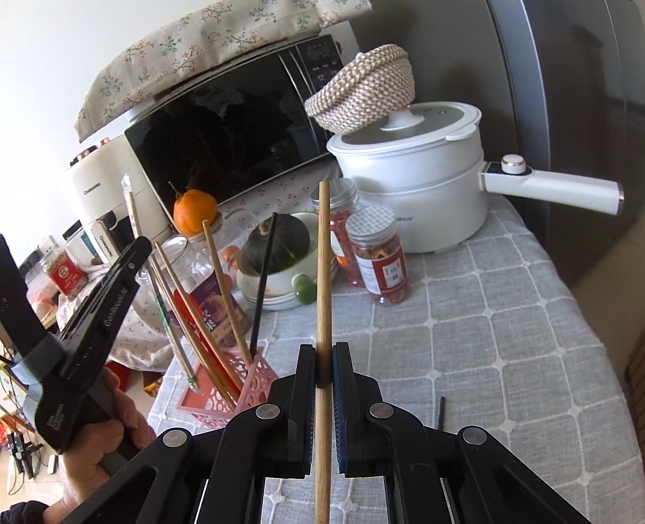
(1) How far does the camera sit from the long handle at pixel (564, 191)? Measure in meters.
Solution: Approximately 0.274 m.
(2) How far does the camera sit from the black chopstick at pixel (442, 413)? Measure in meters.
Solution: Approximately 0.248 m.
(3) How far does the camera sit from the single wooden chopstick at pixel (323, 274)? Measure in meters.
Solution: Approximately 0.147 m.
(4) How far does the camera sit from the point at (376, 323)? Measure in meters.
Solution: Approximately 0.369 m.
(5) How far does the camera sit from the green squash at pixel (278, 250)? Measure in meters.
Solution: Approximately 0.411 m.
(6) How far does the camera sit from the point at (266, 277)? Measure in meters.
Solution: Approximately 0.402 m.
